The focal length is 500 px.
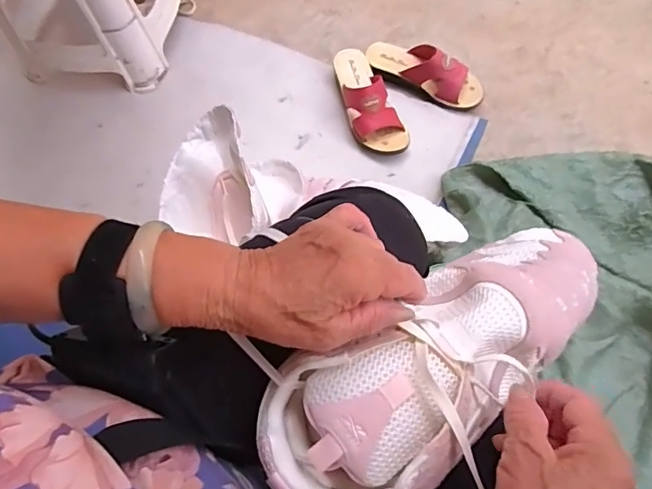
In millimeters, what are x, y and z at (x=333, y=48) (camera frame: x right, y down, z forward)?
(16, -397, 1023)

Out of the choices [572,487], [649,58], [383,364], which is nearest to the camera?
[572,487]

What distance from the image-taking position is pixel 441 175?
2.918 ft

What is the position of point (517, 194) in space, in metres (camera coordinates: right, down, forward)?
(0.326, -0.085, 0.863)

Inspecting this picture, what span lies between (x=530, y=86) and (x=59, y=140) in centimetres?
91.2

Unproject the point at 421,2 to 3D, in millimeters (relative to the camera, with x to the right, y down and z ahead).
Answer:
(195, -493, 1030)

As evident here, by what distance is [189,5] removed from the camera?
1.058 meters

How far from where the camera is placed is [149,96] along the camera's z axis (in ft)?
3.181

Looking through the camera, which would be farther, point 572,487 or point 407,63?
point 407,63

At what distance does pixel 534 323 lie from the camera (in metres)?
0.333

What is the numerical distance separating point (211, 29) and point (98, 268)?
2.847ft

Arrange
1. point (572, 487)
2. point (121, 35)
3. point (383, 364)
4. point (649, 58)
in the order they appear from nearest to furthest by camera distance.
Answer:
point (572, 487) < point (383, 364) < point (121, 35) < point (649, 58)

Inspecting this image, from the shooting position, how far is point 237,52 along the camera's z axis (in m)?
0.984

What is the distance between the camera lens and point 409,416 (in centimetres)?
31.5

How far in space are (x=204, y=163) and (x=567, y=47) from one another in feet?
2.611

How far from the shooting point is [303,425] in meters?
0.359

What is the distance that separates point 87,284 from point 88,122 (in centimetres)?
79.9

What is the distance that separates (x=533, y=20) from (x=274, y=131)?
0.567 metres

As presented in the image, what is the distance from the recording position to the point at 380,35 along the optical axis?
101.0 cm

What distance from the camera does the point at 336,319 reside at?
0.282m

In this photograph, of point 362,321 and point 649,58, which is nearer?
point 362,321

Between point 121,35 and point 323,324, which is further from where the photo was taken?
point 121,35

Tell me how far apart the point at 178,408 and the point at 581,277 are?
33.2cm
